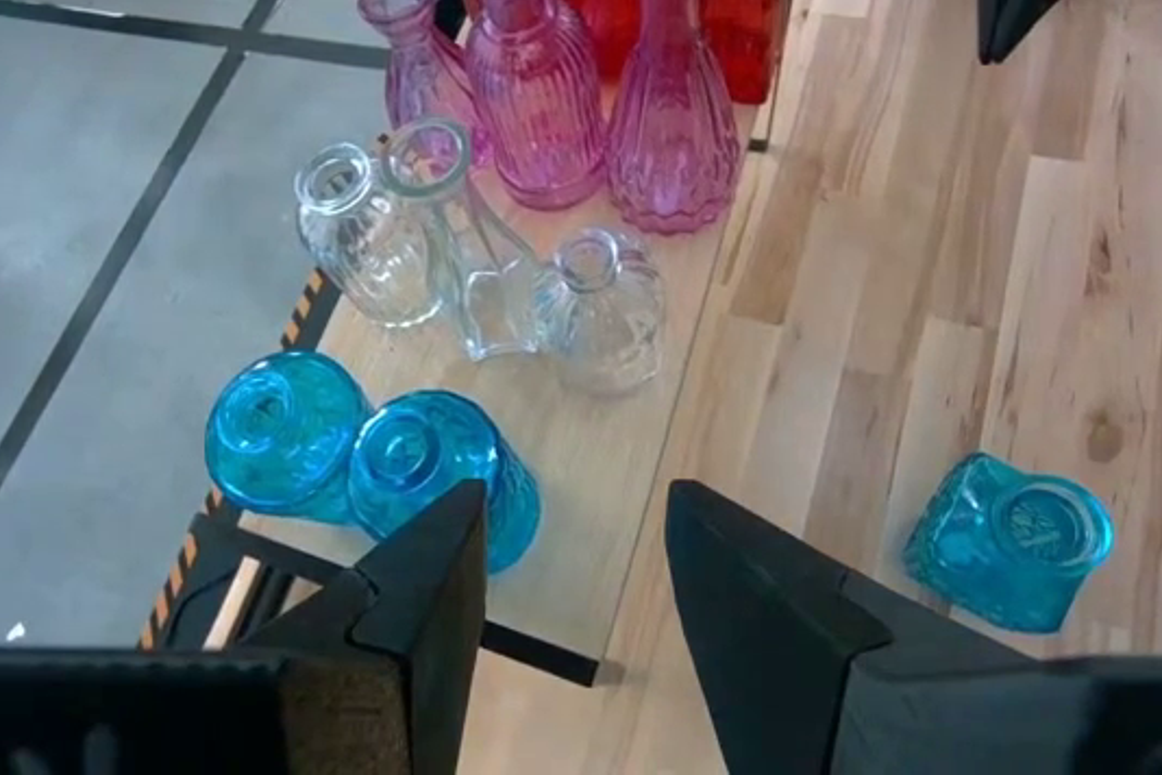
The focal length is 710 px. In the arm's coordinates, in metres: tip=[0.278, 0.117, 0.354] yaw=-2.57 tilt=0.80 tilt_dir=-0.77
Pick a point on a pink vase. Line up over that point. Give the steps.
Pink vase: pixel (529, 53)
Going straight down, the gripper lands at: (680, 655)
Error right in the picture ≈ -0.033 m
Error up in the picture ≈ 0.237 m
Picture right, in the arm's axes = (cos(yaw), sin(yaw)) = (cos(-2.57), sin(-2.57)) = (-0.841, -0.541)
Picture up, in the arm's axes = (-sin(yaw), cos(yaw)) = (0.541, -0.841)
Move = error right * picture right + error up * picture up = -0.033 * (-0.841, -0.541) + 0.237 * (0.541, -0.841) = (0.156, -0.181) m
Goal = tip + move = (0.278, 0.117) + (0.156, -0.181) = (0.434, -0.064) m
Distance to move = sqrt(0.156^2 + (-0.181)^2) = 0.239 m
Lined up to begin with (within 0.02 m)? 0.239 >= 0.02, so no
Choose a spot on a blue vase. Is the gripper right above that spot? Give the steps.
Blue vase: pixel (292, 412)
Going straight down, the gripper lands at: (680, 655)
Error right in the picture ≈ -0.132 m
Error up in the picture ≈ 0.079 m
Picture right, in the arm's axes = (cos(yaw), sin(yaw)) = (cos(-2.57), sin(-2.57)) = (-0.841, -0.541)
Picture up, in the arm's axes = (-sin(yaw), cos(yaw)) = (0.541, -0.841)
Move = error right * picture right + error up * picture up = -0.132 * (-0.841, -0.541) + 0.079 * (0.541, -0.841) = (0.154, 0.005) m
Goal = tip + move = (0.278, 0.117) + (0.154, 0.005) = (0.432, 0.122) m
Distance to move = sqrt(0.154^2 + 0.005^2) = 0.154 m
Lined up (within 0.02 m)? 0.154 >= 0.02, so no
